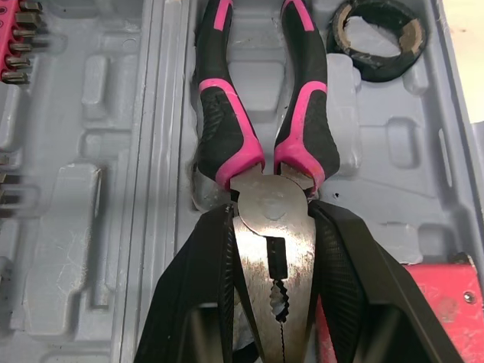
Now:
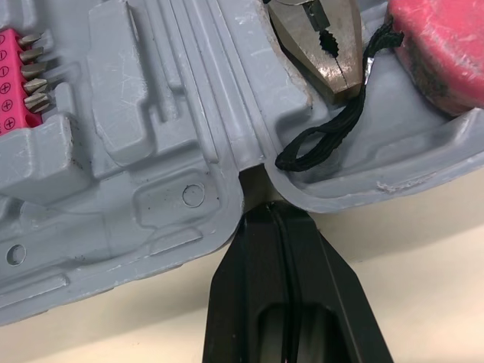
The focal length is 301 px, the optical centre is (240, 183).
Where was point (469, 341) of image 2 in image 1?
out of view
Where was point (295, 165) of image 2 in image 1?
out of view
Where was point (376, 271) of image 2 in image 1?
out of view
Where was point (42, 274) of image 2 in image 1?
out of view
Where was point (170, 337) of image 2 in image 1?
out of view
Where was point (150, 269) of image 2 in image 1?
out of view
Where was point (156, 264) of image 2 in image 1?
out of view
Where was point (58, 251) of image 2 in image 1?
out of view
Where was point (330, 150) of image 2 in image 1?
out of view
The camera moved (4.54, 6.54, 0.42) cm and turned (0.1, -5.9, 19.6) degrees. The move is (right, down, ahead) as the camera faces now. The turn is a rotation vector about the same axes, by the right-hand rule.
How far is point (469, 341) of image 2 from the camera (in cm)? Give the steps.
Same point in image 1: out of view, so can't triangulate
Estimated depth: about 8.7 cm
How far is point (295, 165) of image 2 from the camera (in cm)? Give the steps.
Same point in image 1: out of view, so can't triangulate
Estimated depth: about 8.3 cm
